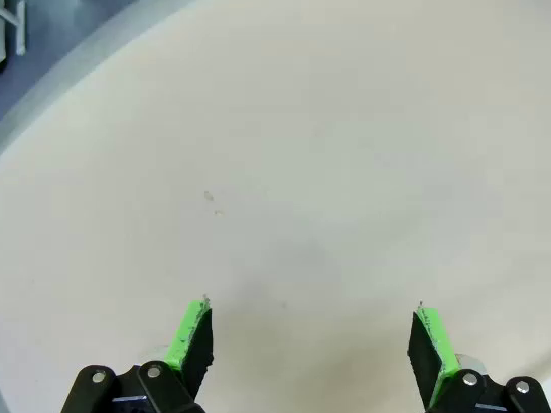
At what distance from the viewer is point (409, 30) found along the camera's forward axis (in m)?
0.246

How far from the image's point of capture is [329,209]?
23.9 centimetres

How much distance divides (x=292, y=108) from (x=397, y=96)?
7.5 cm

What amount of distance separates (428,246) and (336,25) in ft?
0.583

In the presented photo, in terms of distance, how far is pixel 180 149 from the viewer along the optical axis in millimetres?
266

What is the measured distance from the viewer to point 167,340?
24.8 cm

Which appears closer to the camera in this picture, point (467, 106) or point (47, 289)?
point (467, 106)

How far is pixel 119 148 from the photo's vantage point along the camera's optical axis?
0.278m

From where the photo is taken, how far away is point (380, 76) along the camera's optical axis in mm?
245

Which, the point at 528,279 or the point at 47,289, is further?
the point at 47,289

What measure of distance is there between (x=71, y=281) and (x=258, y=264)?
0.166m

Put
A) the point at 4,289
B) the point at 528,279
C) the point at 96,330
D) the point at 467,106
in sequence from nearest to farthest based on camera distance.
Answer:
the point at 528,279, the point at 467,106, the point at 96,330, the point at 4,289

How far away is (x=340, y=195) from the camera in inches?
9.40

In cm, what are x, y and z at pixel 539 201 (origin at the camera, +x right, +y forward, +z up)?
(18.5, 21.1, 0.5)

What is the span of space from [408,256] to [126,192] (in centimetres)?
21.3

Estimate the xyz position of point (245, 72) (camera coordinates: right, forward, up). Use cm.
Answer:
(-2.4, 26.5, 10.2)

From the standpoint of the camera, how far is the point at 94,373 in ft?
0.291

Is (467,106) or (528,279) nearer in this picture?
(528,279)

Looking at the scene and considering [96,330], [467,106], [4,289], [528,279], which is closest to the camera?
[528,279]

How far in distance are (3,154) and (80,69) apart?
4.126ft

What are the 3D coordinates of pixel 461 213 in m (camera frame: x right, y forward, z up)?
(0.124, 0.221, -0.003)

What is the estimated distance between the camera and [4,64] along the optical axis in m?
1.418

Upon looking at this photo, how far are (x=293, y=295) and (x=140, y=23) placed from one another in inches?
55.26
